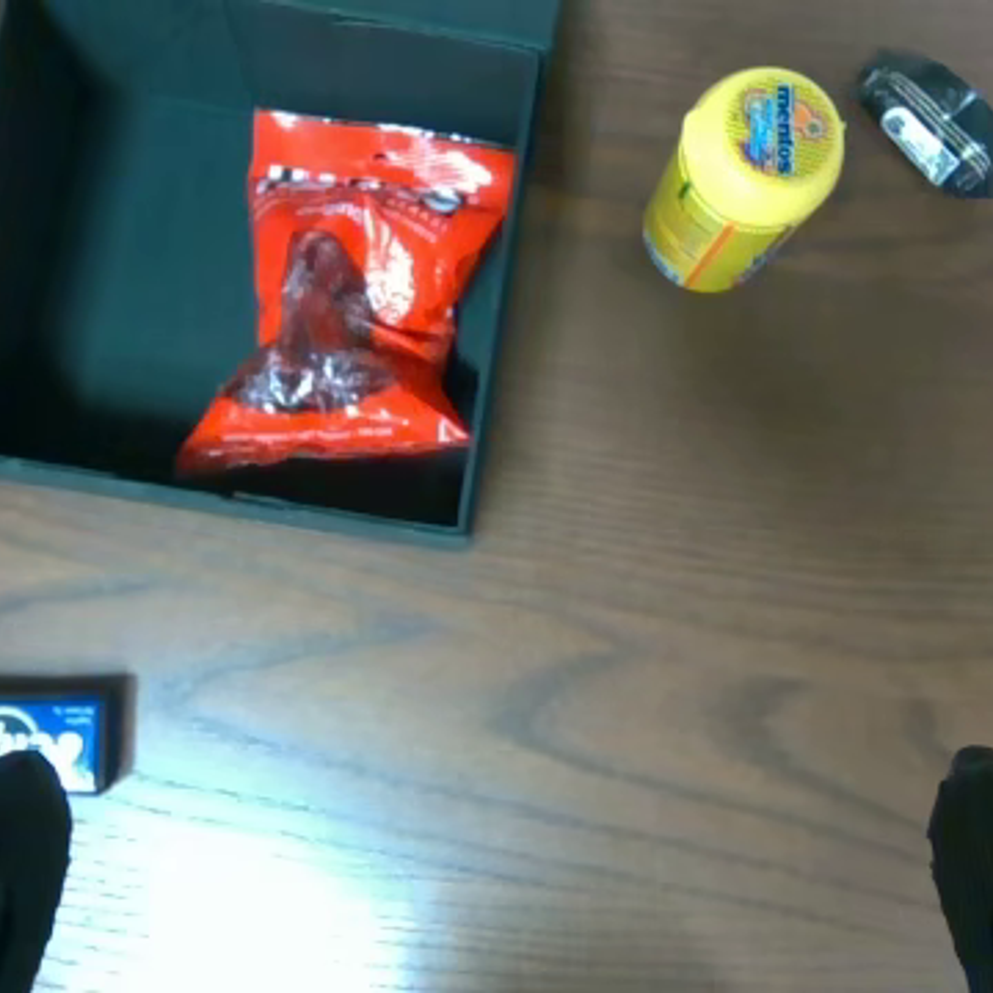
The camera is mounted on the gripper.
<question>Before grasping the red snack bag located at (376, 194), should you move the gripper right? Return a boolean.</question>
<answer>false</answer>
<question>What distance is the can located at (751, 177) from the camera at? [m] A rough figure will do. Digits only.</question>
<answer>0.31</answer>
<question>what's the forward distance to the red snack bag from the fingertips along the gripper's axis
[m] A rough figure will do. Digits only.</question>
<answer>0.29</answer>
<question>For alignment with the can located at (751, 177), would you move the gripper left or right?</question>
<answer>right</answer>
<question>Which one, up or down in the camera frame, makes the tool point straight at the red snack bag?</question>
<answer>up</answer>
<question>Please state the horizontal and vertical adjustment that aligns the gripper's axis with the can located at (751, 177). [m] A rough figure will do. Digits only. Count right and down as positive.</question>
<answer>[0.09, -0.04]</answer>
